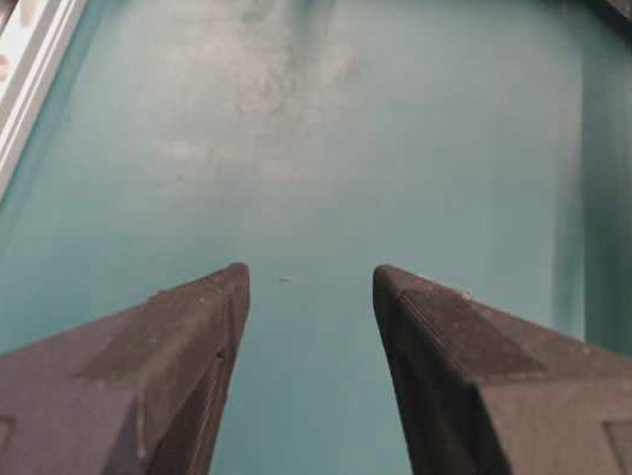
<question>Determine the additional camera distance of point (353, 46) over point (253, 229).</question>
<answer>~44mm.</answer>
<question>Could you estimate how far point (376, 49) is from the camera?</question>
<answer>~321mm.</answer>
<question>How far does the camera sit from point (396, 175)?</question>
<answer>~291mm.</answer>
